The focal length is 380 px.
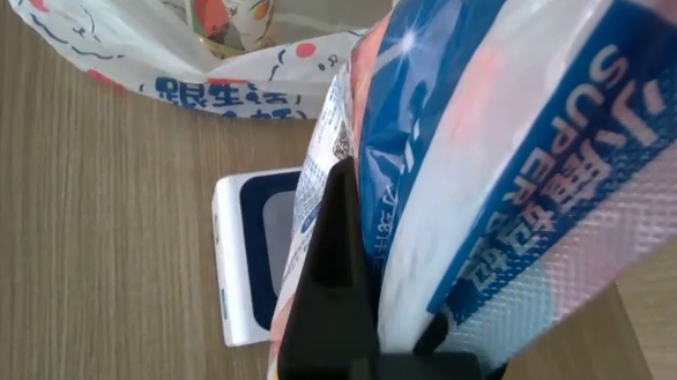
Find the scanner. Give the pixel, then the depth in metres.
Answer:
(248,260), 0.197 metres

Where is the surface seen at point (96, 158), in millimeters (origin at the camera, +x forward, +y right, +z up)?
(248, -162, 21)

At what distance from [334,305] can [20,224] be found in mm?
243

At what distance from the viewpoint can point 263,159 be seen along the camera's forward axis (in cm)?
28.1

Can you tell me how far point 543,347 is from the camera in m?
0.295

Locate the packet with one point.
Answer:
(516,162)

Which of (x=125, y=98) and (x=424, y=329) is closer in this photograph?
(x=424, y=329)

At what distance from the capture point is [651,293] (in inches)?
11.76

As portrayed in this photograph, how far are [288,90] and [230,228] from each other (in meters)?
0.092

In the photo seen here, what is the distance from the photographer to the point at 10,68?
0.252 m

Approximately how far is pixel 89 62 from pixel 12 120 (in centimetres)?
6.3

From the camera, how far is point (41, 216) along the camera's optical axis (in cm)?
22.6

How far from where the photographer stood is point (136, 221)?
24.2cm

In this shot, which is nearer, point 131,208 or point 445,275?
point 445,275

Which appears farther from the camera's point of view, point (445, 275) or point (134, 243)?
point (134, 243)

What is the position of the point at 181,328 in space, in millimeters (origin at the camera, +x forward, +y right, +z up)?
(227, -96, -85)

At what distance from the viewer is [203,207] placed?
25.8cm

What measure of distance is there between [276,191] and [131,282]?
0.359 ft

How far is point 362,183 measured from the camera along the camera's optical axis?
83 mm
